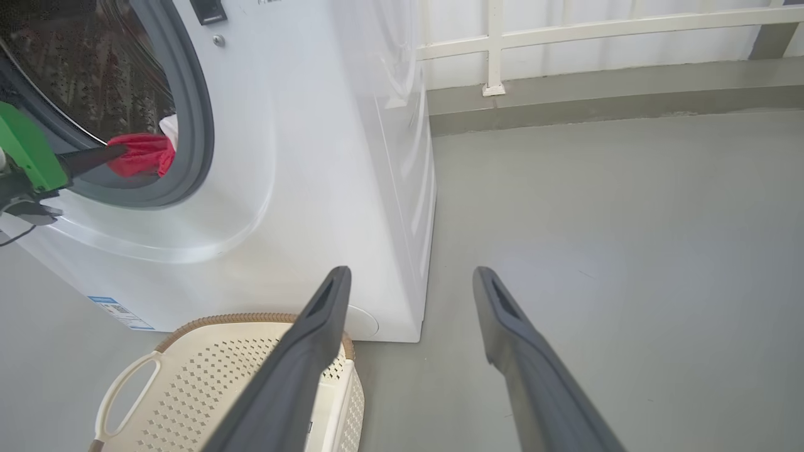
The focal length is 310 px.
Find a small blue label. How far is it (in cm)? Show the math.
Location: (119, 312)
Opposite edges: (97, 296), (145, 330)
Span in the image = sqrt((145 - 97)**2 + (330 - 296)**2) = 59 px
Actual span ~ 10.0 cm
Distance from the camera = focal length * actual span / span in the image = 310 * 10.0 / 59 = 52.5 cm
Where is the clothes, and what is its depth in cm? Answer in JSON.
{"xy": [142, 154], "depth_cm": 34.4}
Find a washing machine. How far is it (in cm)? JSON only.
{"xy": [301, 157], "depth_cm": 25.2}
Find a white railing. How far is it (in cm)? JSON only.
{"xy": [495, 43], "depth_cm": 82.6}
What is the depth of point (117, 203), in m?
0.352
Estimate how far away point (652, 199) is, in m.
0.621
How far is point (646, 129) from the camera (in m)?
0.825
